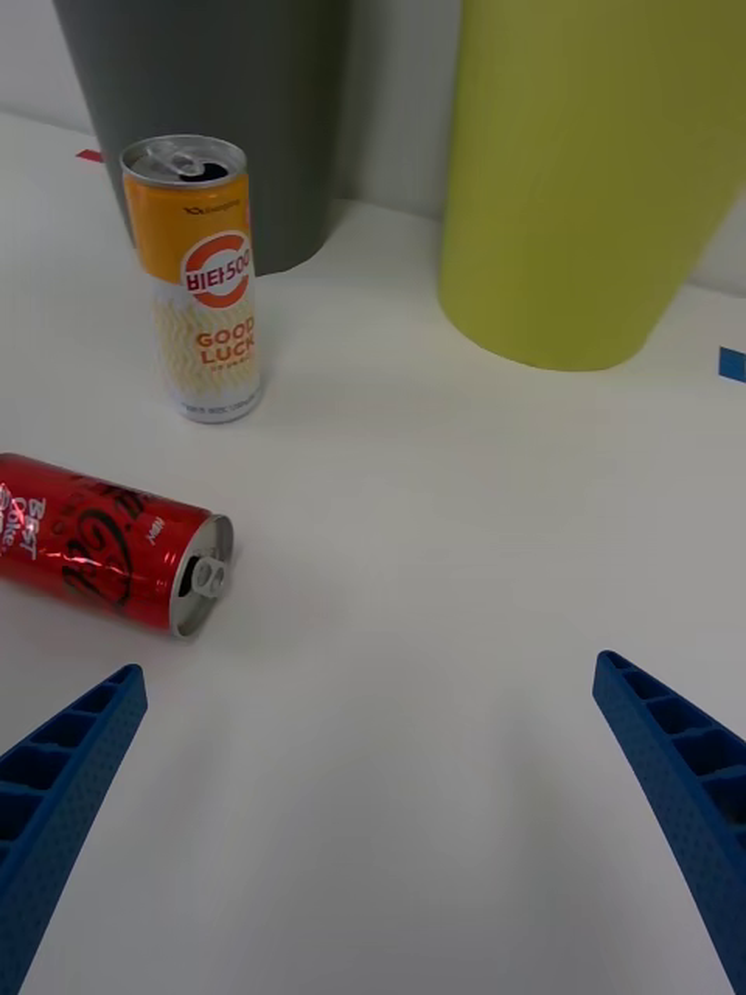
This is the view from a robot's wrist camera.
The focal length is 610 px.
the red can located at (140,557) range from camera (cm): 22.7
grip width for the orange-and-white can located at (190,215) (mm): 48
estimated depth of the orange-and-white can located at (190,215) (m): 0.254
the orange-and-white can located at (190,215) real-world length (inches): 5.5
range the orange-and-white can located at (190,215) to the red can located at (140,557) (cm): 14.4
